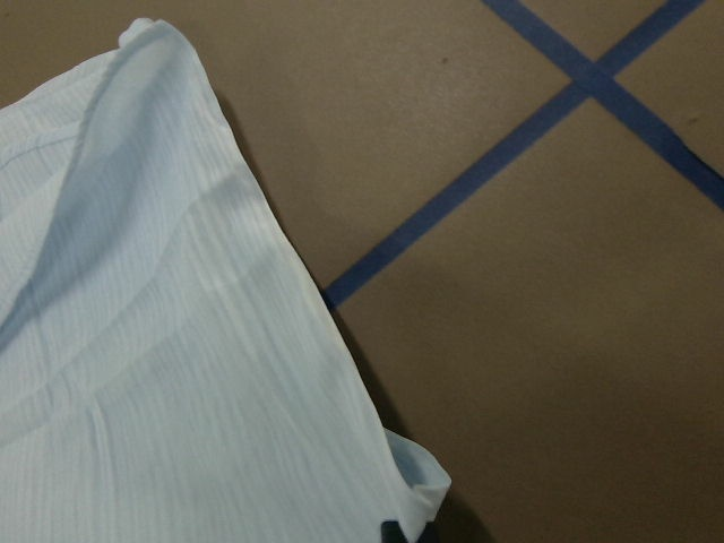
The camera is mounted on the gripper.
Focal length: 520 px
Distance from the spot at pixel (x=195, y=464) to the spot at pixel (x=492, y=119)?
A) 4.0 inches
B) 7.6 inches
B) 7.6 inches
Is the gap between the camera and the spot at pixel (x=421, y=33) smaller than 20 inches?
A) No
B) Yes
B) Yes
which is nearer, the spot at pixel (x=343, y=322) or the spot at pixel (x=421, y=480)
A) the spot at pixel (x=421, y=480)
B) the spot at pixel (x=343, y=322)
A) the spot at pixel (x=421, y=480)
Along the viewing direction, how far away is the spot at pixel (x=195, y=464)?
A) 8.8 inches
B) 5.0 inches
A) 8.8 inches
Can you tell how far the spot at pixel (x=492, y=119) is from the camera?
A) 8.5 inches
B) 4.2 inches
A) 8.5 inches
